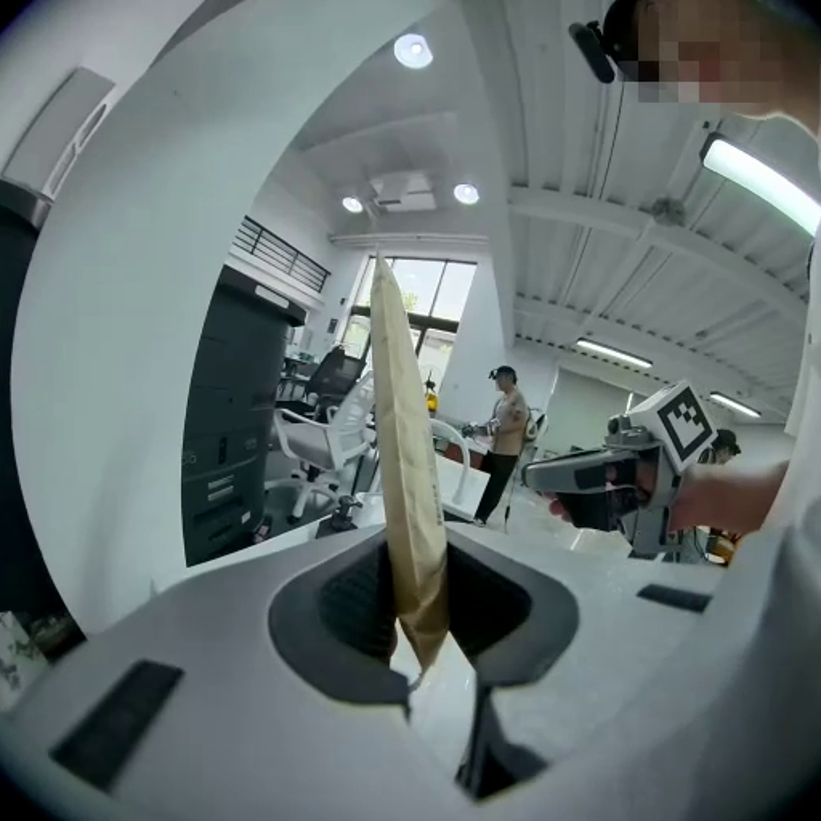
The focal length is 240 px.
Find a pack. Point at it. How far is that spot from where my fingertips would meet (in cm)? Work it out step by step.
Where the fingertips would meet: at (428, 517), depth ≈ 11.0 cm
Pack: at (404, 467), depth ≈ 8.7 cm
Ahead = object depth - fingertip depth = 8.7 - 11.0 = -2.3 cm
Right of the fingertips ≈ -1.1 cm
Down from the fingertips ≈ -3.1 cm
Straight-line distance = √(ahead² + right² + down²) = √((-2.3)² + (-1.1)² + (-3.1)²) = 4.0 cm
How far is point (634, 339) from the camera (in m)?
2.700
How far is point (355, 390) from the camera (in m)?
1.111
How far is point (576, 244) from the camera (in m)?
1.730
